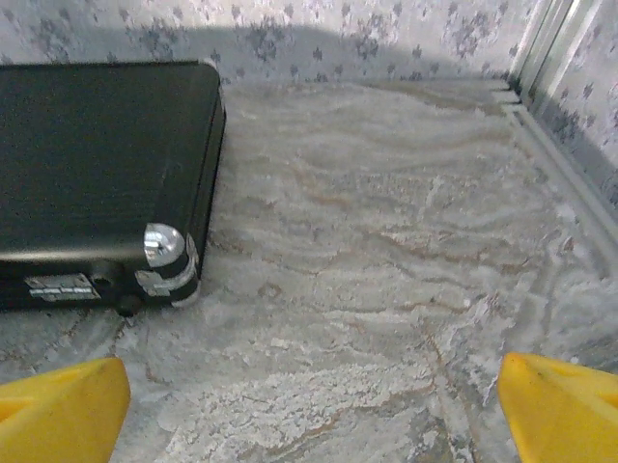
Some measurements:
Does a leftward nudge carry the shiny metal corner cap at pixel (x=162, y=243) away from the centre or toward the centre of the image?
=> Away from the centre.
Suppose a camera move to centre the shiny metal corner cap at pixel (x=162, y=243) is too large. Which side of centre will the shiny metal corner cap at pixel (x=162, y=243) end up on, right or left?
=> Right.
